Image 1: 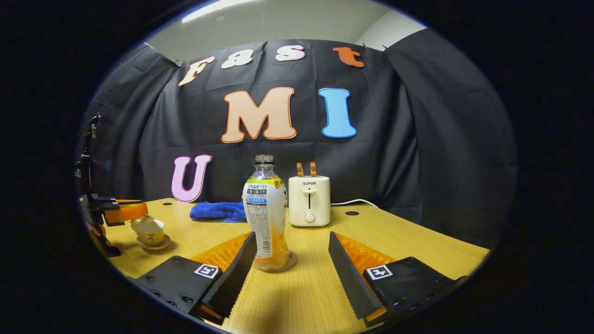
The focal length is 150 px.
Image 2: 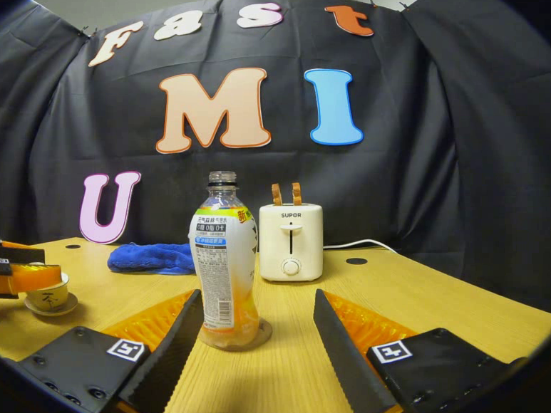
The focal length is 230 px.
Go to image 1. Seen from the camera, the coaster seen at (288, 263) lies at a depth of 21.8 cm.
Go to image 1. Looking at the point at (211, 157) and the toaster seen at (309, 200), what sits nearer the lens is the toaster seen at (309, 200).
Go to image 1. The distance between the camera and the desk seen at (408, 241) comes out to 23.6 cm.
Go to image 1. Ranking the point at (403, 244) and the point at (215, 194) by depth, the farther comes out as the point at (215, 194).
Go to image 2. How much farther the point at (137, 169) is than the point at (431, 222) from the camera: 11.7 cm.
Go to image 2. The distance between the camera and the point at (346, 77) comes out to 62.1 cm.
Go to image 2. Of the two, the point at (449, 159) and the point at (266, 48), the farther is the point at (266, 48).
